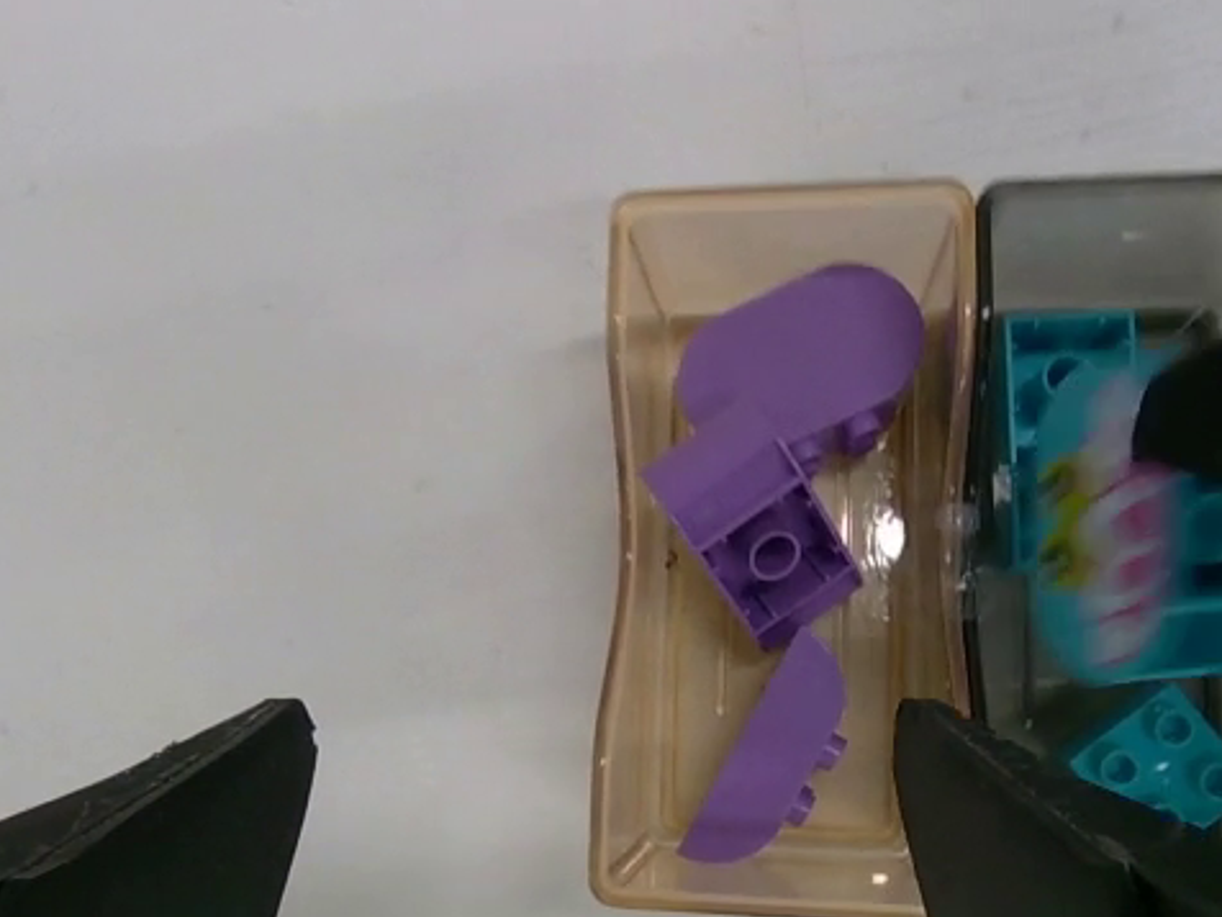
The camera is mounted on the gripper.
- How wide must the gripper open to fit around the lego at 732,486?
- Just about 1.2 inches.
- Measure longest side of the lego at 732,486.
- Estimated 2.2 inches.
